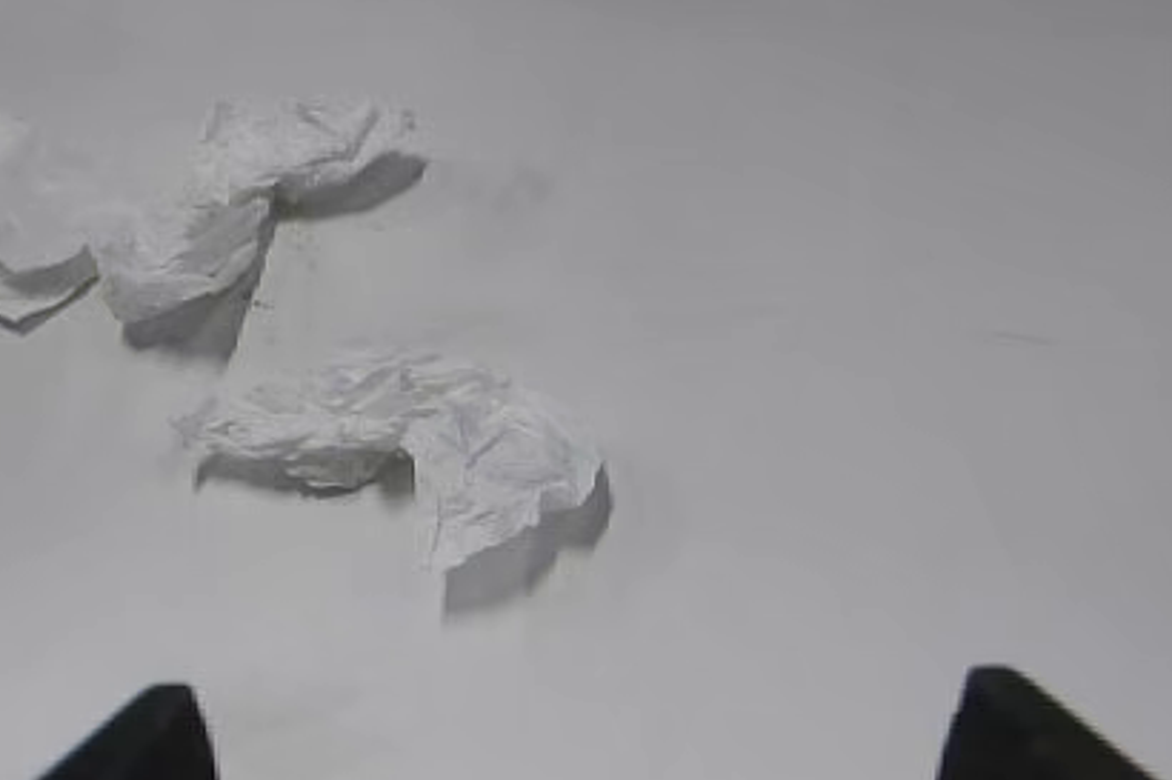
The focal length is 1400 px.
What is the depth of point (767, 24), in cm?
56.6
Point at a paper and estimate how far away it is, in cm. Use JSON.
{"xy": [495, 452], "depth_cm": 40.3}
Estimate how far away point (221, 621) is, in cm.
37.5
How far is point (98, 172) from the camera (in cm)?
48.8
